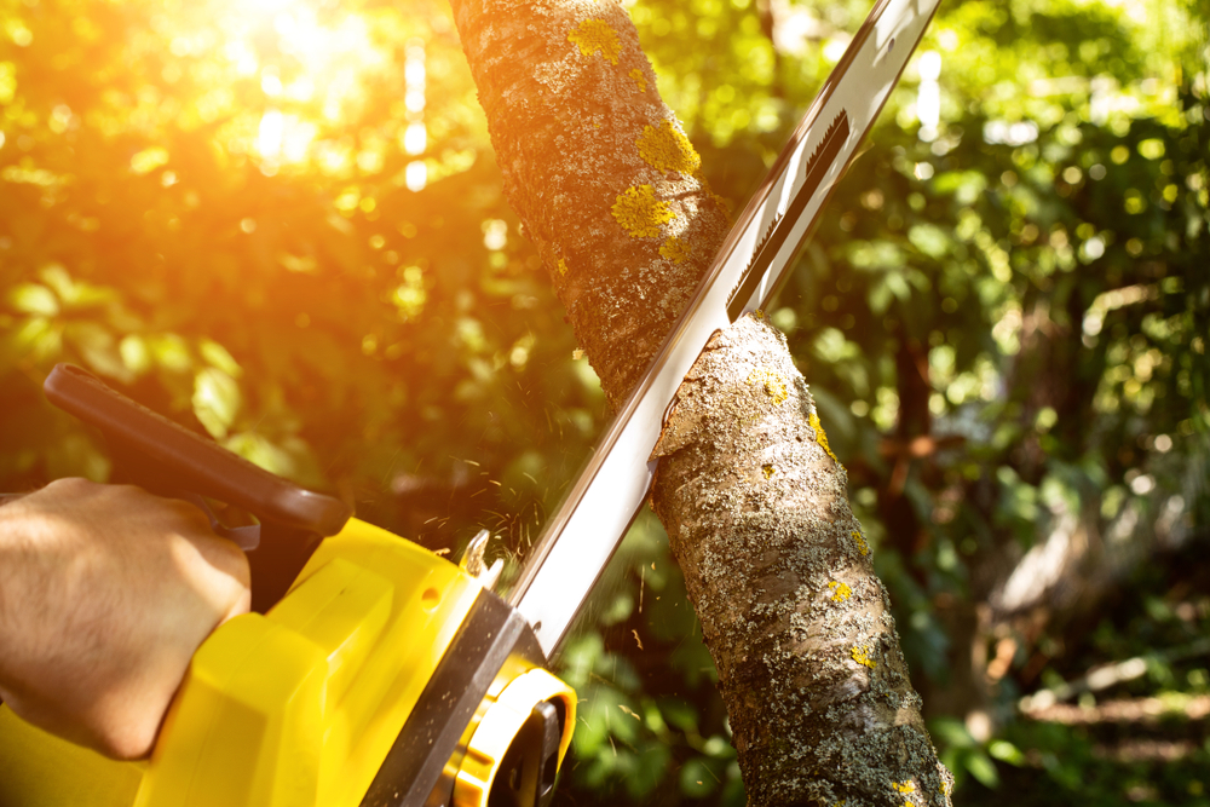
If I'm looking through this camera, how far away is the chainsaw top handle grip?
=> 34.7 centimetres
